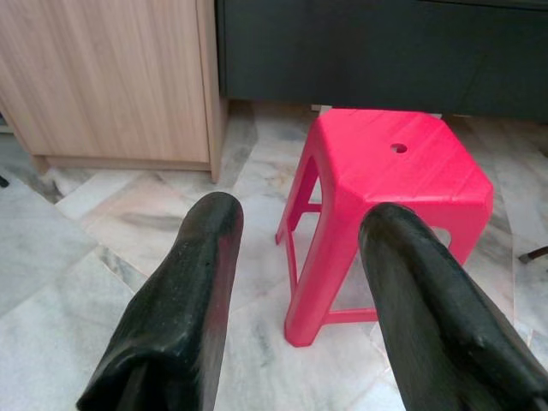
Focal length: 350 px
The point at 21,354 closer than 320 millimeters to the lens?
No.
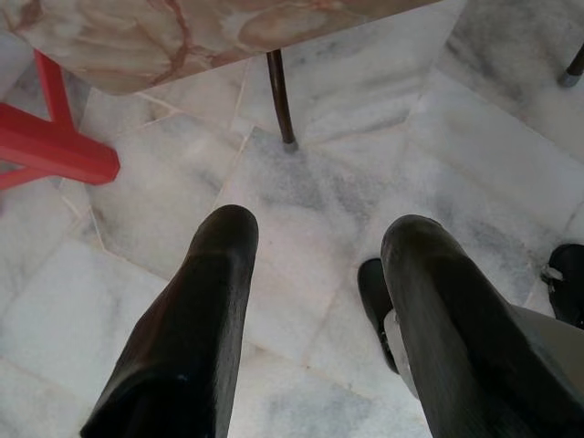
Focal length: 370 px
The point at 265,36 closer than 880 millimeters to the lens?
Yes.
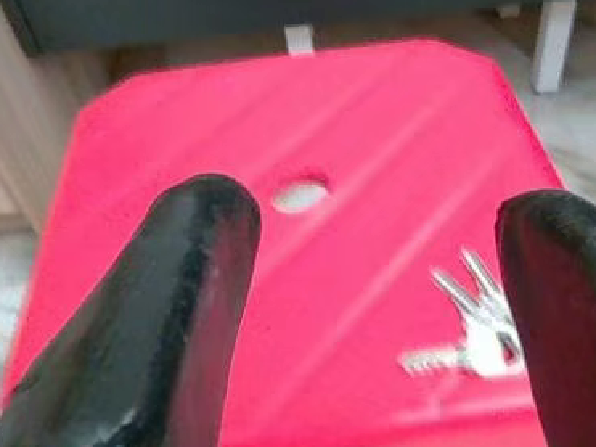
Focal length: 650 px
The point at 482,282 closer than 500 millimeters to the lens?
Yes.
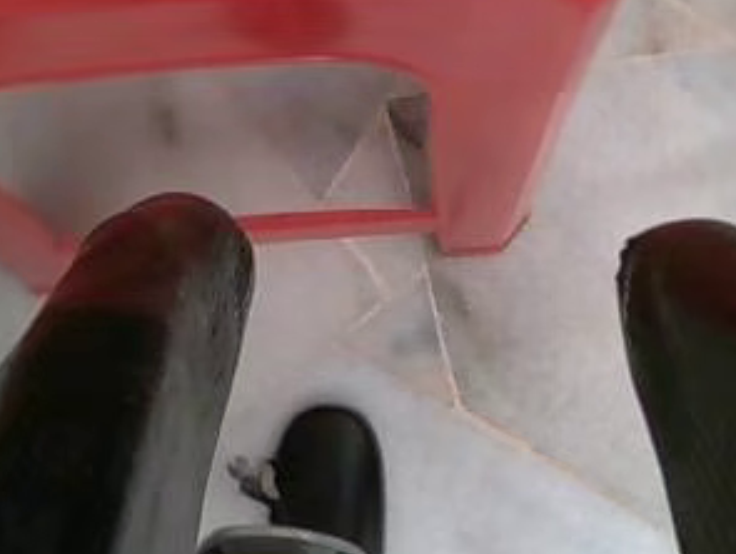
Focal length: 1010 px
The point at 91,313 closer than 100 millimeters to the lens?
Yes.
